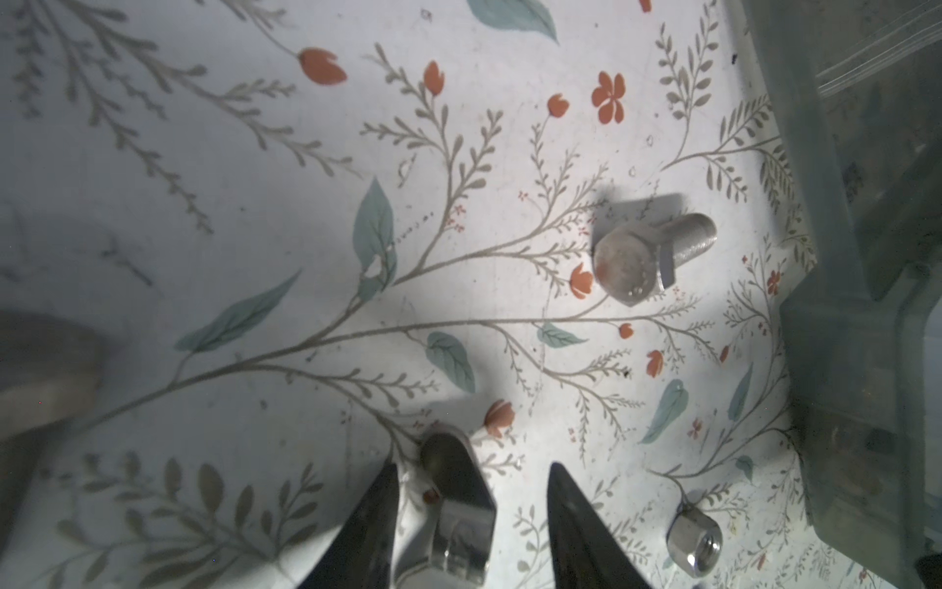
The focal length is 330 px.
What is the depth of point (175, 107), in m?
0.07
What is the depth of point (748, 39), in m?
0.14
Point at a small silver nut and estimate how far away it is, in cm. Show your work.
Location: (694, 534)
Edges: (671, 526), (718, 559)
Size in pixels = sqrt((718 - 671)^2 + (559 - 526)^2) = 57 px
True size ≈ 2.7 cm
Distance from the camera = focal length * true size / size in pixels = 330 * 2.7 / 57 = 15.6 cm
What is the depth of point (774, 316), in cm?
18.3
